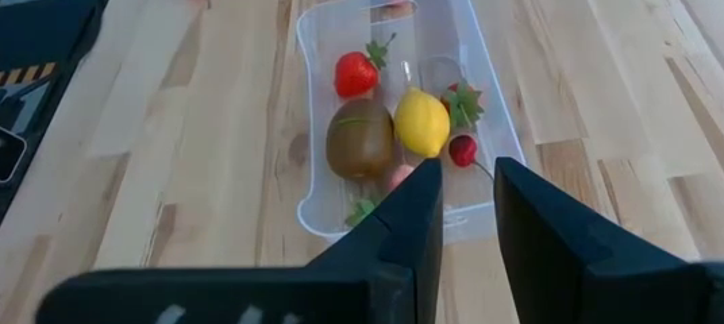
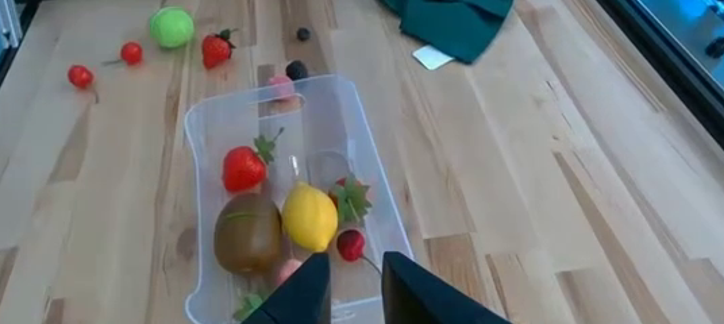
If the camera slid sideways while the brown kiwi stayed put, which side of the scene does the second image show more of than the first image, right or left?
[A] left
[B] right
[B]
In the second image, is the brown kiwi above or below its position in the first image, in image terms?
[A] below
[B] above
[A]
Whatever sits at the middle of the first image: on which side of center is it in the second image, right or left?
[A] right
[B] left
[B]
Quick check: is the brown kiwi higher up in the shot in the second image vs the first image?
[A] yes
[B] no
[B]
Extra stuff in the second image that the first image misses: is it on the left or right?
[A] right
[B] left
[A]
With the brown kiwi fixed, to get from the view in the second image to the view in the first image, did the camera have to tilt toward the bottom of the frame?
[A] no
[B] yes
[B]
